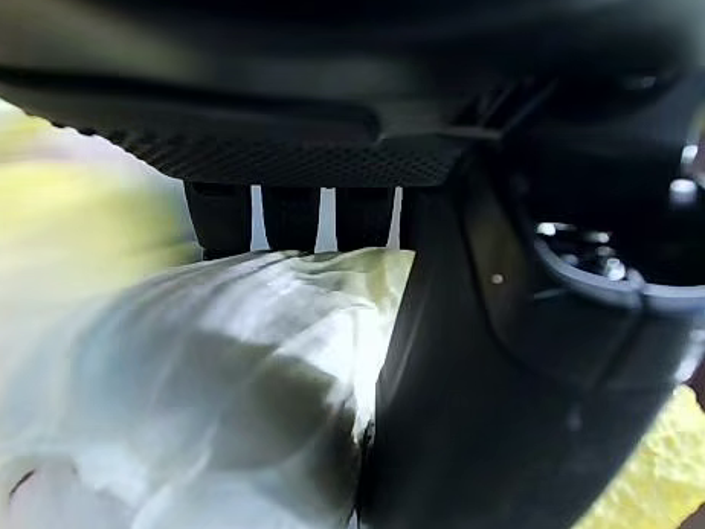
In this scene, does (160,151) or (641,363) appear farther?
(160,151)

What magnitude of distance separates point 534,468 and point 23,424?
85 millimetres

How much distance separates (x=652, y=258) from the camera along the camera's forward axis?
5.3 centimetres

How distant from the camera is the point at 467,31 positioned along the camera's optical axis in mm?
46

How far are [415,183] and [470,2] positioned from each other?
1.49 inches

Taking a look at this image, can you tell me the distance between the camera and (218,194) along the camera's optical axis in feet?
0.39

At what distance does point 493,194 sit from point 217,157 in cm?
4.4

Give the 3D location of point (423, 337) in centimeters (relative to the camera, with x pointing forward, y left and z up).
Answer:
(6.2, -1.0, -1.0)

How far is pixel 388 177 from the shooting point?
7.9 cm

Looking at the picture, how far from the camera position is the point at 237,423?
0.08 metres

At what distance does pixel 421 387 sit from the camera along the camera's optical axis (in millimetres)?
64

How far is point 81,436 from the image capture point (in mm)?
77

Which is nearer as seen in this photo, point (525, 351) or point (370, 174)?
point (525, 351)

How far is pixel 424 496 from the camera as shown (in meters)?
0.07

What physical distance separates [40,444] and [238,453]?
35 mm

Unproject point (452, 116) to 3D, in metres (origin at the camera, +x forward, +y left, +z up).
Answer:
(0.056, -0.012, 0.017)

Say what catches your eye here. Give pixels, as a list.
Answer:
- napa cabbage (185, 453)
